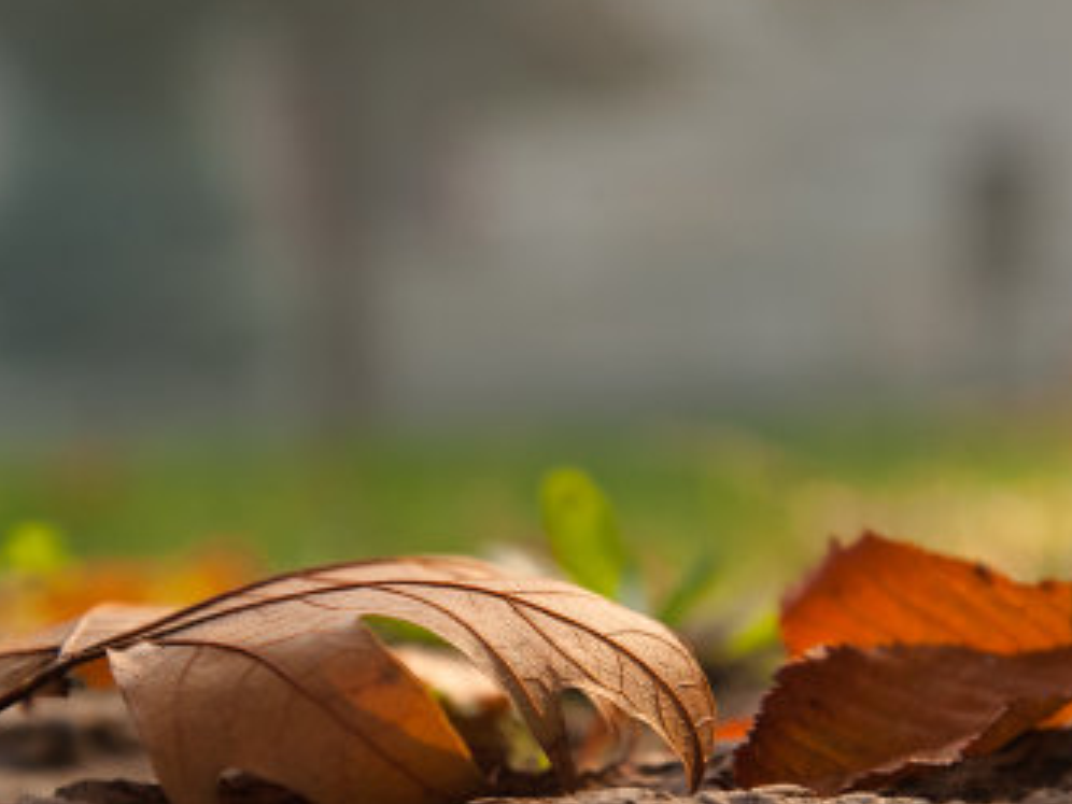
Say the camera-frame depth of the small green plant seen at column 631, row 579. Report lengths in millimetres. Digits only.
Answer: 522
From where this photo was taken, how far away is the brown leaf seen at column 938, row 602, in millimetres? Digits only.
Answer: 446
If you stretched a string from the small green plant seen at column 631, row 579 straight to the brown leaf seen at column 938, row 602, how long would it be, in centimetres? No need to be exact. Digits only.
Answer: 9
